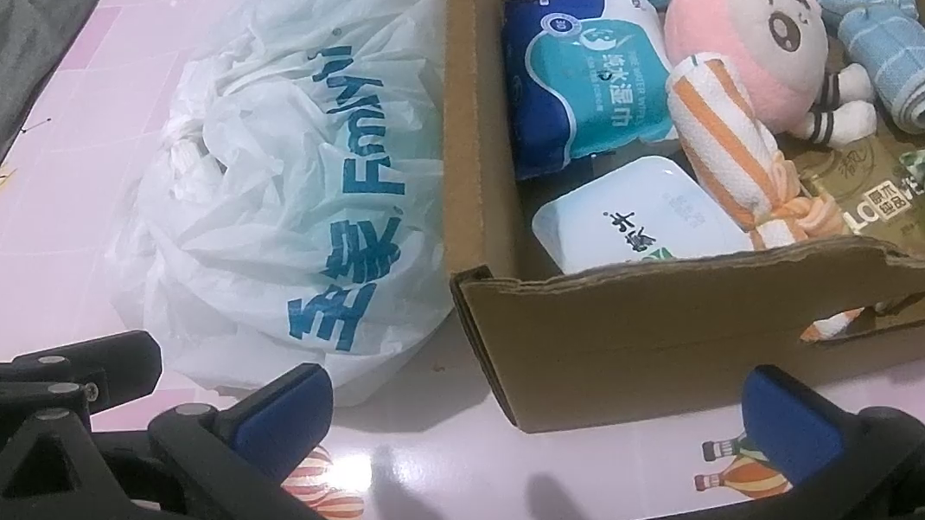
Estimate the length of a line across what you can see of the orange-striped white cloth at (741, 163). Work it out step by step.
Physical size ≈ 3.0 cm
Opposite edges: (706, 190), (774, 138)
Size in the image = √((774 − 706)² + (190 − 138)²) = 86 px
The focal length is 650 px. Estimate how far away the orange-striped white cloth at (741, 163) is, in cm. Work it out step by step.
Depth = focal length × physical size ÷ size in the image = 650 × 3.0 ÷ 86 = 22.7 cm
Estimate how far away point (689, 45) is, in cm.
24.4
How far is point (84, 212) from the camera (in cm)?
32.9
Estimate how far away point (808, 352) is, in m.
0.203
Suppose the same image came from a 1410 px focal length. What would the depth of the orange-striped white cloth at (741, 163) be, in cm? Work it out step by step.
Depth = focal length × physical size ÷ size in the image = 1410 × 3.0 ÷ 86 = 49.2 cm
